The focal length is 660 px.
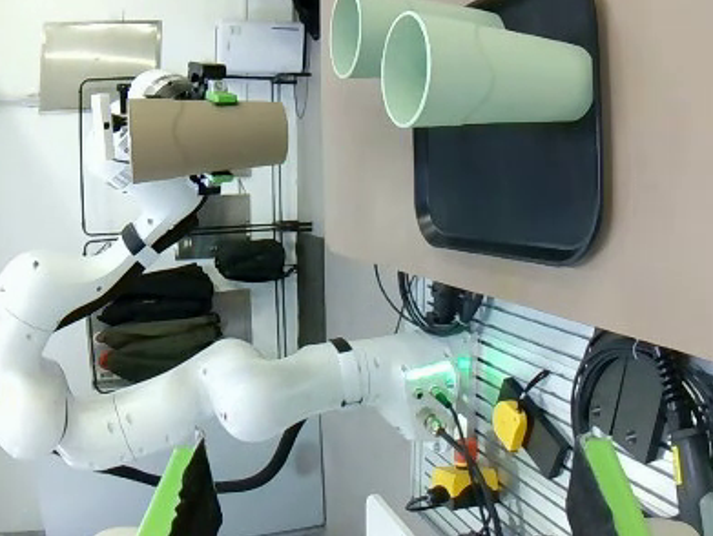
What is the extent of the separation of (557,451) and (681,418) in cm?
25.1

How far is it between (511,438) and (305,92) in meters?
3.813

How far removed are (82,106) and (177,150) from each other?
12.500 ft

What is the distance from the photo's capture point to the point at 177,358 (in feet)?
13.142

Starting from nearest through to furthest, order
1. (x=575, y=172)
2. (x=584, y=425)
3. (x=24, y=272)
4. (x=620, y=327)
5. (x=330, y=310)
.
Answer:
1. (x=620, y=327)
2. (x=575, y=172)
3. (x=584, y=425)
4. (x=24, y=272)
5. (x=330, y=310)

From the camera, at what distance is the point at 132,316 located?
3934 mm

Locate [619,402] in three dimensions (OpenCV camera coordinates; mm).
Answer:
(291, 148, 687)

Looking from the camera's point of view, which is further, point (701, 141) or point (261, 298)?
point (261, 298)

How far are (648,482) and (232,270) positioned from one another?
3.608 meters

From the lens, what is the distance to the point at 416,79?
51.9 cm

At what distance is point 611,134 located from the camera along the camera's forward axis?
0.493 m

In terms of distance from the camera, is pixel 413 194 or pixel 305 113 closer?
pixel 413 194

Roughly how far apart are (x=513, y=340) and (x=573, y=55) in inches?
19.47

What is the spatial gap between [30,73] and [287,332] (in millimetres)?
2478

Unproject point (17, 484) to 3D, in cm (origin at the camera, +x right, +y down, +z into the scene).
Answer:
(-240.6, 151.1, 410.0)

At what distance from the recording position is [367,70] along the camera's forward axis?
58.3 cm

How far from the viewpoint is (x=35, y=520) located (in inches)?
163.46

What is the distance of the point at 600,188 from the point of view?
502 millimetres

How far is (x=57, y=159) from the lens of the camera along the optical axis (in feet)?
13.122

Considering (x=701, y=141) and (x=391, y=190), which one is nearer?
(x=701, y=141)

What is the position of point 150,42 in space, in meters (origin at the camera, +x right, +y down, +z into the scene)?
(-1.351, -1.474, 4.039)

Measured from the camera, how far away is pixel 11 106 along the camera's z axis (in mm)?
3878

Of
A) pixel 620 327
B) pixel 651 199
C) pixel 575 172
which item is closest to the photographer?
pixel 651 199
